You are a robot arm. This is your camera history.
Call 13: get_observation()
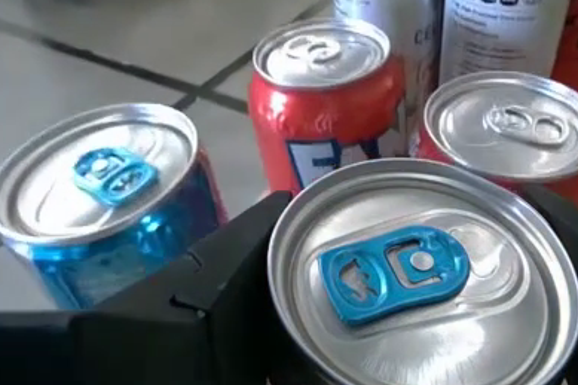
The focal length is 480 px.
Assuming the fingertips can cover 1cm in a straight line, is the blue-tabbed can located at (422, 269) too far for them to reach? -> Yes
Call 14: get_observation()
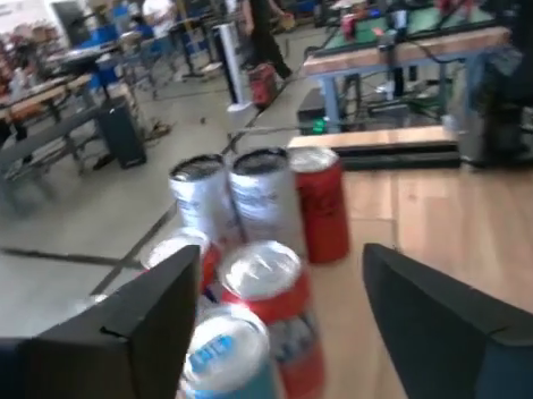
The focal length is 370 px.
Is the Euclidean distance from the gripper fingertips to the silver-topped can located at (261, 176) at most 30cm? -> Yes
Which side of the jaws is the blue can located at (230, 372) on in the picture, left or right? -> Left
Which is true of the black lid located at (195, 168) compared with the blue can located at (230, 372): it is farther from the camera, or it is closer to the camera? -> Farther
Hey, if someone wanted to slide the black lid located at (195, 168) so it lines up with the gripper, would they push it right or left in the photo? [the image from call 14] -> Right
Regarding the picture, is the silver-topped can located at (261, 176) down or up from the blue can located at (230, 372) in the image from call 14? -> Up
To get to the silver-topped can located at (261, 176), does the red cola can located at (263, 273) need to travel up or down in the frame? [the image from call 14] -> Up
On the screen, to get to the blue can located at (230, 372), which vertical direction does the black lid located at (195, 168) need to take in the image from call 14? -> Down
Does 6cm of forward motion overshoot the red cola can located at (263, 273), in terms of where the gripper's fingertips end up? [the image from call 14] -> No
